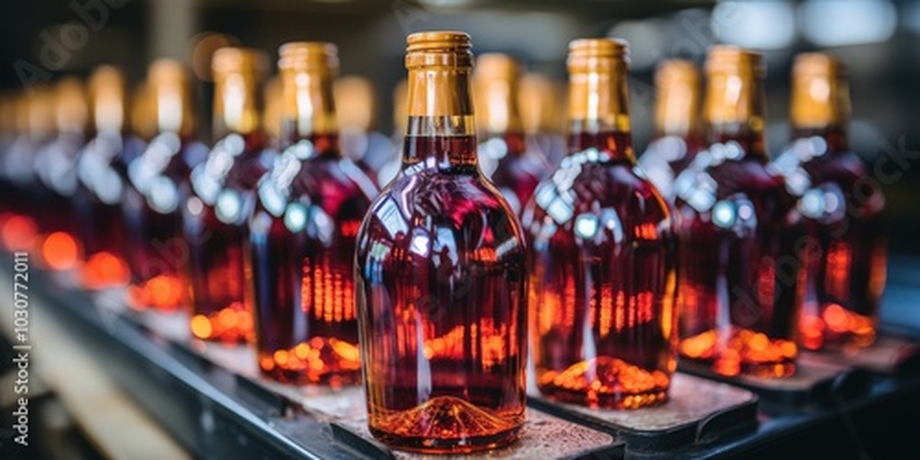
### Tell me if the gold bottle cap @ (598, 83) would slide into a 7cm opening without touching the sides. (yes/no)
yes

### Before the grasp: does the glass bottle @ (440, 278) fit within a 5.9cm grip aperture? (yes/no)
no

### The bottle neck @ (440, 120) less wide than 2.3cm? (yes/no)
no

